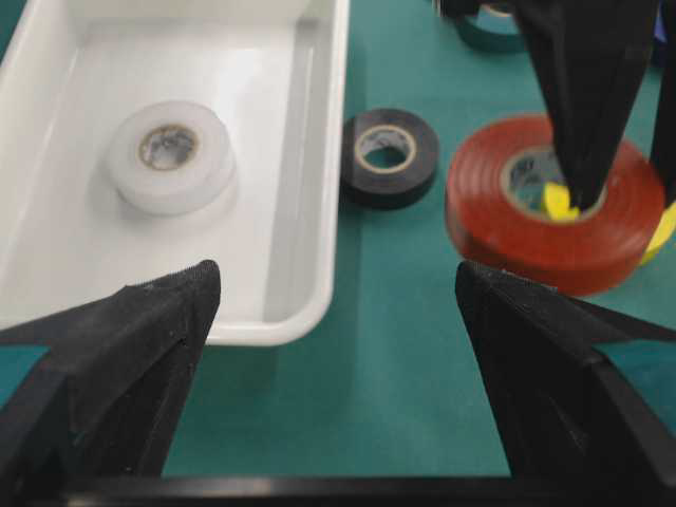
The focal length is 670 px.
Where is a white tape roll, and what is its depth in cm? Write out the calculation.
Location: (170, 158)
Edge pixels: (112, 178), (228, 139)
Size in the image = √((228 − 112)² + (178 − 139)²) = 122 px
True size ≈ 7.4 cm
Depth = focal length × true size ÷ size in the image = 670 × 7.4 ÷ 122 = 40.6 cm
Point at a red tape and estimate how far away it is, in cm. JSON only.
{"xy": [585, 256], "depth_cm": 20.7}
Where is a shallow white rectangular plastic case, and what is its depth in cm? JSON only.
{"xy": [88, 62], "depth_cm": 49.0}
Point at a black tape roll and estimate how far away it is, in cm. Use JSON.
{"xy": [372, 185], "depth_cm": 40.2}
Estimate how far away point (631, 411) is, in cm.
8.9
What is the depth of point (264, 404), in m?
0.356
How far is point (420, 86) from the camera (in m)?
0.462
